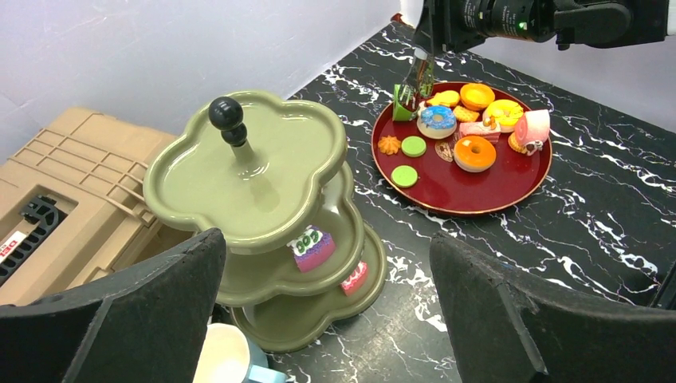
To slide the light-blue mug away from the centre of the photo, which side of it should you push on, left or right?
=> Right.
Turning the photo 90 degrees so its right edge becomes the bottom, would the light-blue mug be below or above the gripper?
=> Above.
